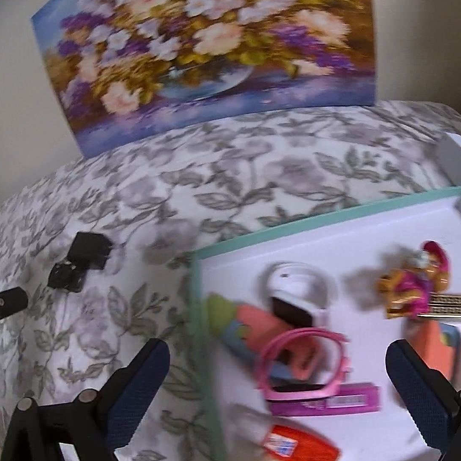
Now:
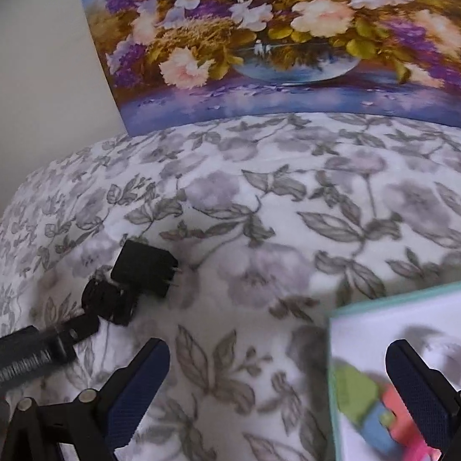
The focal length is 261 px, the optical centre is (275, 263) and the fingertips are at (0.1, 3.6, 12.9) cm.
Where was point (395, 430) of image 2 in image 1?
[249, 339]
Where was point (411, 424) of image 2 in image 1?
[264, 337]
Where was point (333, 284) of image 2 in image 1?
[213, 239]
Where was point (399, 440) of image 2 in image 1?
[253, 348]
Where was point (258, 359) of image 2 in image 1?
[159, 300]
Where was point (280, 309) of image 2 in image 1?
[175, 263]
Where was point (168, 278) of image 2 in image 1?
[105, 254]
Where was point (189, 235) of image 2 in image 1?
[121, 223]
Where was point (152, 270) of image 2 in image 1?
[95, 250]
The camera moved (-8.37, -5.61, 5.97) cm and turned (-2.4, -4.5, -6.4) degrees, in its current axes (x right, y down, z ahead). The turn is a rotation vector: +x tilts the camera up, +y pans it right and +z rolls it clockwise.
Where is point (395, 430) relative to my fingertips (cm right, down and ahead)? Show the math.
Match in image 1: (249, 339)
Lens distortion: too large to triangulate
Depth: about 12.4 cm
Right of the camera: about 7.4 cm
Down from the camera: about 10.3 cm
Offset = (right, down, depth) - fingertips = (7.4, 10.3, 12.4) - (0.1, 3.6, 12.9) = (7.3, 6.7, -0.5) cm
Between the fingers? no
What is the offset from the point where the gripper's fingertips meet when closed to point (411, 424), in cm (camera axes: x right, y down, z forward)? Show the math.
Match in image 1: (264, 337)
Lens distortion: too large to triangulate
Depth: about 12.3 cm
Right of the camera: about 8.5 cm
Down from the camera: about 10.0 cm
Offset = (right, down, depth) - fingertips = (8.5, 10.0, 12.3) - (0.1, 3.6, 12.9) = (8.4, 6.4, -0.6) cm
Between the fingers? no
